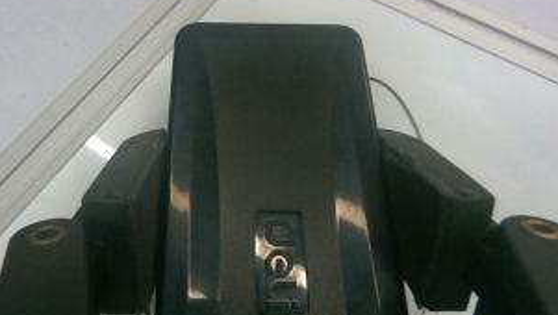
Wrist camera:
How much more distant from the viewpoint is the spot at pixel [356, 34] than the spot at pixel [108, 210]? Report lengths in centimetres. A rough figure will do. Reply in plain English.
It's 4 cm farther away.
I need the actual distance from the spot at pixel [6, 145] to the spot at pixel [303, 191], not the on-screen one. Report lengths in centimetres. A rough figure will do. Reply in plain English.
10 cm or so.
Estimate the camera's range to the spot at pixel [6, 145]. Report lengths in centimetres. A rough figure will do. Reply in plain English.
Estimated at 12 cm.
